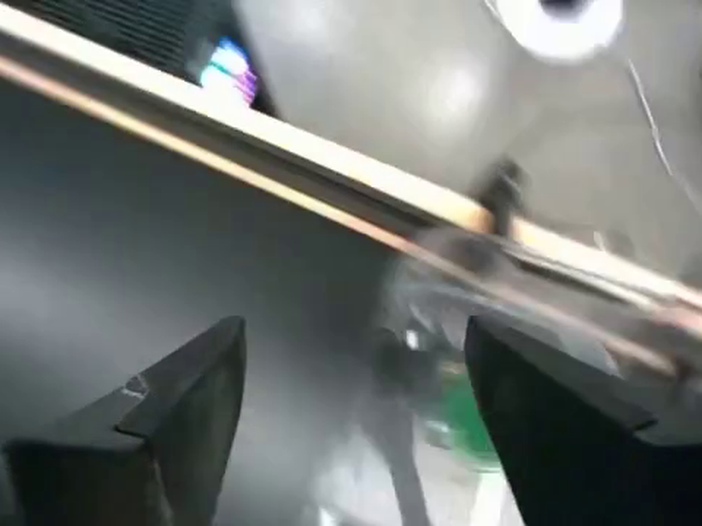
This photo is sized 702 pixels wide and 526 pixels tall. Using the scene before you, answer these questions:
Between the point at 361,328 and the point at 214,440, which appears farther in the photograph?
the point at 361,328

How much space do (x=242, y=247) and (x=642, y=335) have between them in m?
0.271

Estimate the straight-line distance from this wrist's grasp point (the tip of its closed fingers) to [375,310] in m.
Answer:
0.221

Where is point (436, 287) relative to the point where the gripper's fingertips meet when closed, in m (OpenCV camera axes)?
(0.054, -0.001, 0.219)

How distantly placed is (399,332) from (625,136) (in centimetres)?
54.7

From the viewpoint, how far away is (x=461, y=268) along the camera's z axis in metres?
0.327

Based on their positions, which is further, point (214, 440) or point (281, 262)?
point (281, 262)

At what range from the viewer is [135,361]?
0.333 m

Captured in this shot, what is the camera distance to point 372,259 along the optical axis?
13.23 inches

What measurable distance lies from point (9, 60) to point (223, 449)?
44.5 cm

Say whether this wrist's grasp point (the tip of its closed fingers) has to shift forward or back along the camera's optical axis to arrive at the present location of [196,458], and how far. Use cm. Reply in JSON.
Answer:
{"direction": "back", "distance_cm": 3.8}

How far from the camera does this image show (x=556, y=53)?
717 mm

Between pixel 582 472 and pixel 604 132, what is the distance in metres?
0.725

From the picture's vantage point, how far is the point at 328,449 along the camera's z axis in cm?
31.6

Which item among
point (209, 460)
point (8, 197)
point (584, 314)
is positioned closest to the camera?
point (209, 460)

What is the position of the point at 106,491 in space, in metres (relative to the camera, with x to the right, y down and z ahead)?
(-0.025, 0.023, 0.046)

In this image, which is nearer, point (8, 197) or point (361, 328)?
point (361, 328)

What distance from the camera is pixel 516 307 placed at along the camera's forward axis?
324 mm

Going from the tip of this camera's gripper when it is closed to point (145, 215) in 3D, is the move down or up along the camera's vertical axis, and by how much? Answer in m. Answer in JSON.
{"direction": "up", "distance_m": 0.054}

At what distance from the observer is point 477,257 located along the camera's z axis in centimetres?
32.3

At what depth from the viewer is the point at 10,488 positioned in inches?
1.30

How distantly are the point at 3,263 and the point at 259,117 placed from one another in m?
0.229

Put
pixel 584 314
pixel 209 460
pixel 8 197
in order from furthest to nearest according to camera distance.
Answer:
1. pixel 8 197
2. pixel 584 314
3. pixel 209 460

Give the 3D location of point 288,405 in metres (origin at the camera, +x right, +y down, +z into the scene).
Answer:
(-0.043, 0.097, 0.322)

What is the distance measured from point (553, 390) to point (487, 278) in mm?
258

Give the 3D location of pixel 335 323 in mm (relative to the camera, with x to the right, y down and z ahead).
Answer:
(-11, 42, 330)

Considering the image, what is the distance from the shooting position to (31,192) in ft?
1.181
